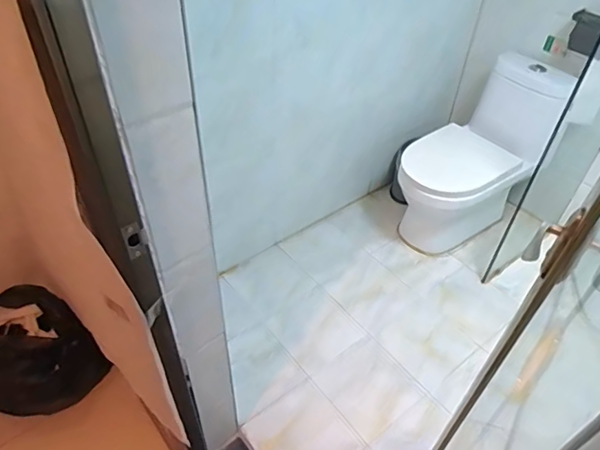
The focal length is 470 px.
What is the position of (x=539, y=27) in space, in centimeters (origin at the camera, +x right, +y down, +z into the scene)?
(107.8, -89.1, 216.0)

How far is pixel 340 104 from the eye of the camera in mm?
1947

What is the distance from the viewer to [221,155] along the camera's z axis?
5.778 feet

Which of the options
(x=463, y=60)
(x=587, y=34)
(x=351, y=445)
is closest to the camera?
(x=351, y=445)

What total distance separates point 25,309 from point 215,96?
0.961 metres

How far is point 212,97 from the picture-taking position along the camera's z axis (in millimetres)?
1573

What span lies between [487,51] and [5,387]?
2.412 metres

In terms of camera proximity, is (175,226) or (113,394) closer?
(175,226)

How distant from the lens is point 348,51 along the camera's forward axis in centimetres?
183.2

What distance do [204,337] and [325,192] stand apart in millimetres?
1208

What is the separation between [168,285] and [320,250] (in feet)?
4.532

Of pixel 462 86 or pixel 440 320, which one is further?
pixel 462 86

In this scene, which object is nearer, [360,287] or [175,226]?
[175,226]

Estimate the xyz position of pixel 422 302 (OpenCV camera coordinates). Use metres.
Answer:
(0.536, 0.340, 2.056)

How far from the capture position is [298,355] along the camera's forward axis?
71.53 inches

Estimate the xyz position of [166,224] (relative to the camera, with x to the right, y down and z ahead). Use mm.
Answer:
(-231, 0, 808)

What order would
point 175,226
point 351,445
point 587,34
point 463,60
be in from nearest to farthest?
point 175,226 → point 351,445 → point 587,34 → point 463,60

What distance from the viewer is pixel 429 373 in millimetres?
1774

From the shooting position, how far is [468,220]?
2.127 meters

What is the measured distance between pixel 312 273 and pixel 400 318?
426 millimetres

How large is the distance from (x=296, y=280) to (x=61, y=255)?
921mm

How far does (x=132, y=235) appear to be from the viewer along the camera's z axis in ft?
2.429

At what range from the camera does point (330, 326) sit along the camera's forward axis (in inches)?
74.85
